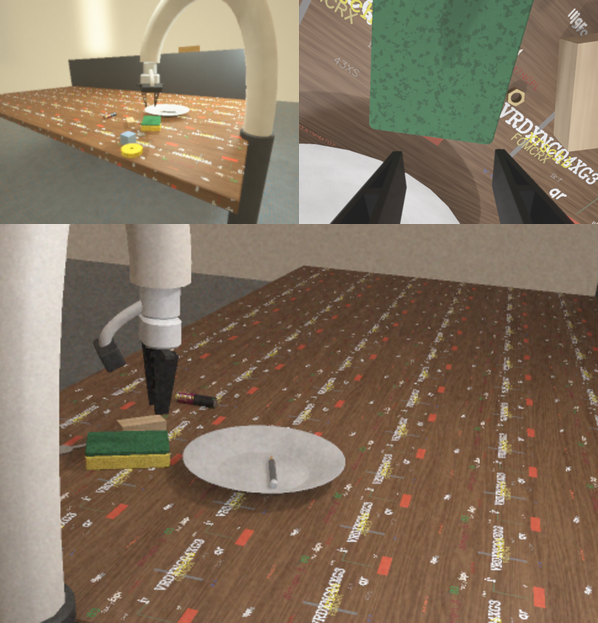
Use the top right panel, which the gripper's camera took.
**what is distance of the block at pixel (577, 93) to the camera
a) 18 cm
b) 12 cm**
b)

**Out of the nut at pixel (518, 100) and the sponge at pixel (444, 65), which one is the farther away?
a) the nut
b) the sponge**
a)

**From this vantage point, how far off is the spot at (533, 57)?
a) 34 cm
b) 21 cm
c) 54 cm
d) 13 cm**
d)

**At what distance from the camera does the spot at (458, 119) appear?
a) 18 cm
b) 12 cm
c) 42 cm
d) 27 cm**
b)

